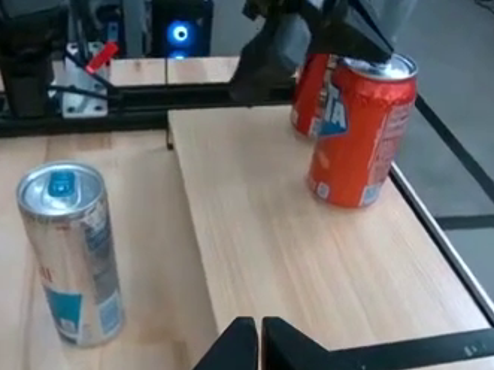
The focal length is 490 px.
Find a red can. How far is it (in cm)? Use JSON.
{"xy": [370, 93], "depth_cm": 35.0}
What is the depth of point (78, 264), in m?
0.301
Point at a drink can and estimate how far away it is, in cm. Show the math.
Location: (63, 196)
Endpoints: (37, 261), (112, 246)
Apparent size = √((112 - 37)² + (261 - 246)²) = 76 px
Physical size ≈ 4.6 cm
Distance from the camera = focal length × physical size / apparent size = 490 × 4.6 / 76 = 29.7 cm
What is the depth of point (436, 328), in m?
0.341
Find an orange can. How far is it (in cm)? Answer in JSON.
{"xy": [308, 105], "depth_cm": 47.2}
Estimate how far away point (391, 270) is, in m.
0.378
